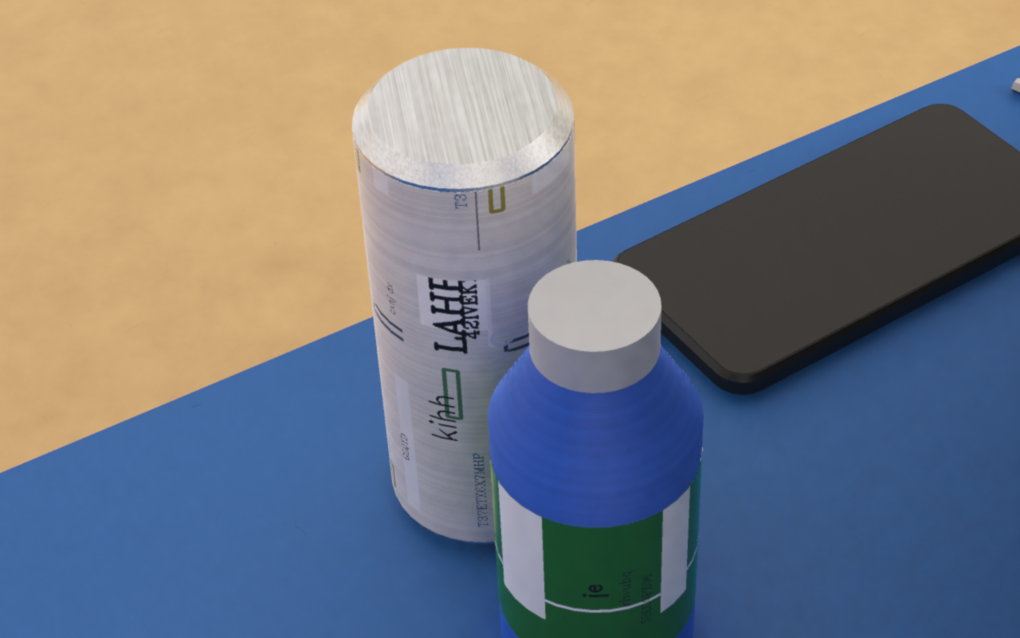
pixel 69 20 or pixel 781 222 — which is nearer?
pixel 781 222

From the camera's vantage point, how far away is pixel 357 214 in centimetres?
161.7

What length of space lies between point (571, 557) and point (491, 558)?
7.8cm

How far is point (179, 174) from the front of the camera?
1.66 metres

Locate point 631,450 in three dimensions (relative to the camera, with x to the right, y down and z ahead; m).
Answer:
(0.028, 0.030, 0.453)

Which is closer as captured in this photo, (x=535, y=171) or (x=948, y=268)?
(x=535, y=171)

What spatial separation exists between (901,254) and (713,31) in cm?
118.9

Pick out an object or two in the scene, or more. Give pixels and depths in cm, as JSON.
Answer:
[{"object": "phone", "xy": [835, 247], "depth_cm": 62.0}]

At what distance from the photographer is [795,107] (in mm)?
1698

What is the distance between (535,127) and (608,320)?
0.05m

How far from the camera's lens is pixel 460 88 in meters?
0.48

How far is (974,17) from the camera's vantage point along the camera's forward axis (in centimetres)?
178.1

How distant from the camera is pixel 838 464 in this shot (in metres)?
0.57

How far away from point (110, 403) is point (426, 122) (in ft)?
3.43

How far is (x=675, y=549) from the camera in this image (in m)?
0.48

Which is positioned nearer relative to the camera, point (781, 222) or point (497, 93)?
point (497, 93)

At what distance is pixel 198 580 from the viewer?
54.4 centimetres

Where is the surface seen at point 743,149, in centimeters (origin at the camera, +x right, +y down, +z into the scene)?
(19.4, -14.1, 165.9)
